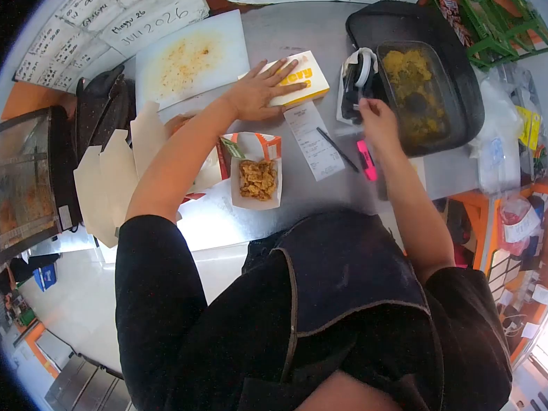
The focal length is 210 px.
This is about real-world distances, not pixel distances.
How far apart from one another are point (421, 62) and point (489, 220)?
62.1 centimetres

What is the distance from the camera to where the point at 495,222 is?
0.467 meters

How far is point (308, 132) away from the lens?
1.589 ft

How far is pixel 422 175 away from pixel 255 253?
1.521ft

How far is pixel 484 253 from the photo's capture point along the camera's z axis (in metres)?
0.513

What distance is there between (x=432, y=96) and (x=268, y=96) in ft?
1.478

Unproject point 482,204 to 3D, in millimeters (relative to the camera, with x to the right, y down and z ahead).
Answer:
(771, -8, 514)

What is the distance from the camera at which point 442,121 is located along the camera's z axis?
16.69 inches

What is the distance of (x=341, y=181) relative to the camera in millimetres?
665

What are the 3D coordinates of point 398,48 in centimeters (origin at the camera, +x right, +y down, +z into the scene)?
(30.8, -41.8, 37.4)

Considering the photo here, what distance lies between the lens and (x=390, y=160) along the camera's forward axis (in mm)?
328

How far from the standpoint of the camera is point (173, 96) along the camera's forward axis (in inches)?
18.40

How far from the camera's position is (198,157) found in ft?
1.040

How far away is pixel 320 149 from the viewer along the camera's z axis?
0.490 m

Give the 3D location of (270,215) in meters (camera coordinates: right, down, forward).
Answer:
(-0.010, 0.025, 0.529)
